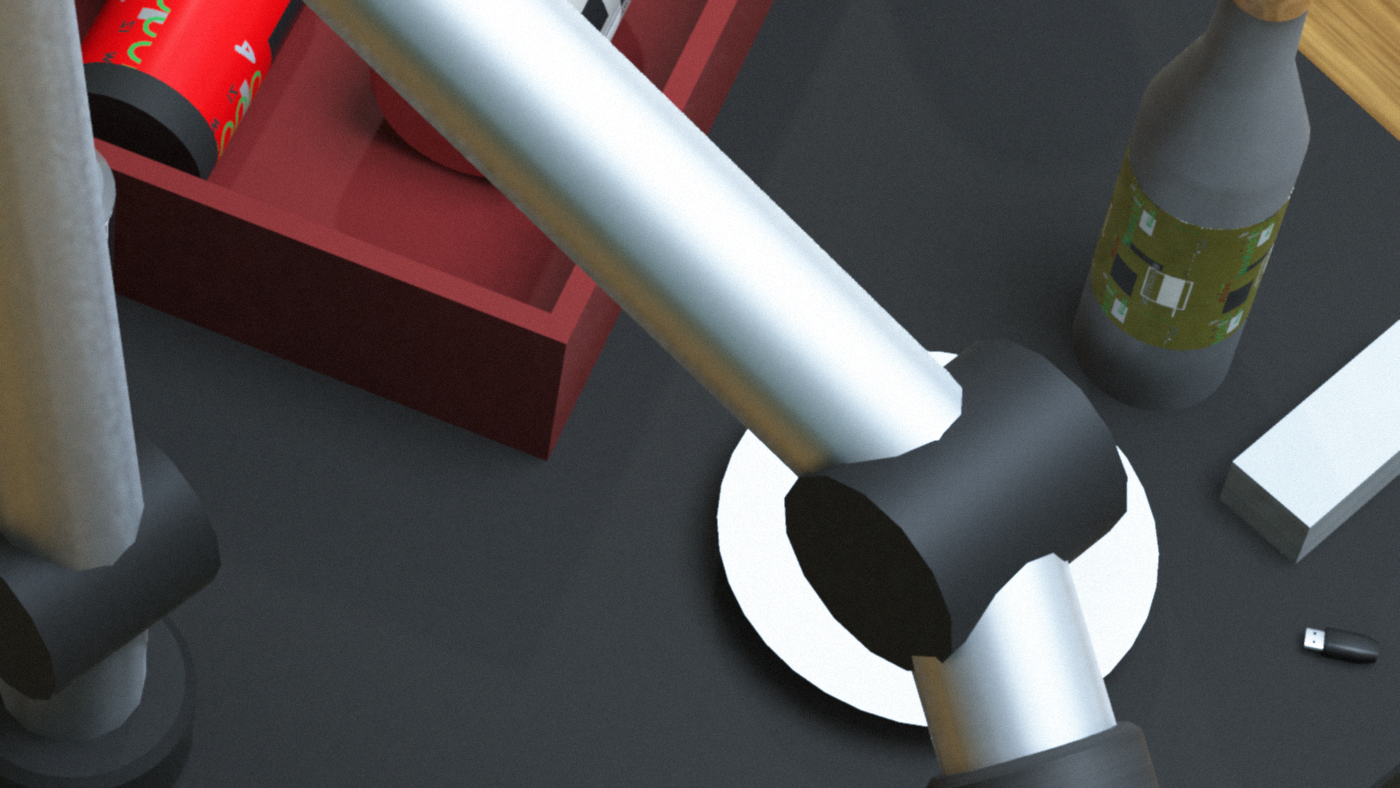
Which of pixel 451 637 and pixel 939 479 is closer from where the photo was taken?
pixel 939 479

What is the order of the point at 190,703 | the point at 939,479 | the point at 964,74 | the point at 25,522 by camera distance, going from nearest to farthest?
1. the point at 939,479
2. the point at 25,522
3. the point at 190,703
4. the point at 964,74

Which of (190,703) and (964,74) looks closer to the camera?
(190,703)

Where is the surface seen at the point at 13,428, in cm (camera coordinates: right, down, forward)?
(-21.2, 1.1, 158.0)

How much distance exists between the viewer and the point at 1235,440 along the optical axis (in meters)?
1.879

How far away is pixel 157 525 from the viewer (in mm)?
1645

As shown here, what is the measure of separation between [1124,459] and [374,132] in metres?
0.307

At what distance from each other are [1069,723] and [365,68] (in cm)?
62.6

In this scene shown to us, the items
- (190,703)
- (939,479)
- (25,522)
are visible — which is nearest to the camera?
(939,479)

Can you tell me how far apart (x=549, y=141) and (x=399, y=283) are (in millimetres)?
440

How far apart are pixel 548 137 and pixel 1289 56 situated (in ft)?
1.497

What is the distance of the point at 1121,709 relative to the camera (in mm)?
1809

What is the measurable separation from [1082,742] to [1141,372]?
50.2 centimetres

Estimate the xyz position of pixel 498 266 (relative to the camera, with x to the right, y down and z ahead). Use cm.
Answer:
(-7.4, -4.7, 188.1)

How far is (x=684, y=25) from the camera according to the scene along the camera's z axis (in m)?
1.954

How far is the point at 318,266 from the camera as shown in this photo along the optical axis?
1.797 m

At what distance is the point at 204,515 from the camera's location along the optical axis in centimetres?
165.5

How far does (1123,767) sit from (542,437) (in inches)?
19.22

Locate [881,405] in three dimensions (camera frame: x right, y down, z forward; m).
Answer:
(0.049, 0.003, 1.373)

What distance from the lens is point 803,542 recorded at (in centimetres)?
140.5

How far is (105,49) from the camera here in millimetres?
1841

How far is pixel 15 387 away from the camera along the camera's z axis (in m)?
1.564

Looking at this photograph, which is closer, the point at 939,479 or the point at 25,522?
the point at 939,479
